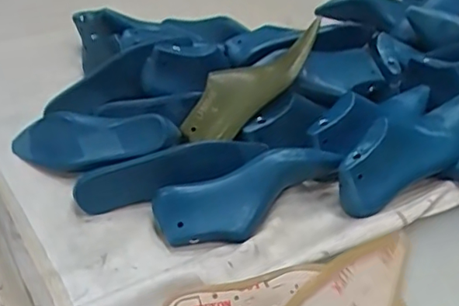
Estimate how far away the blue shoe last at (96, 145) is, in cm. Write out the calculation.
Edges: (12, 141), (179, 141)
True size ≈ 22.9 cm
Size in the image = 179 - 12 = 167 px
Focal length ≈ 540 px
Depth = focal length × true size / size in the image = 540 × 22.9 / 167 = 74.0 cm
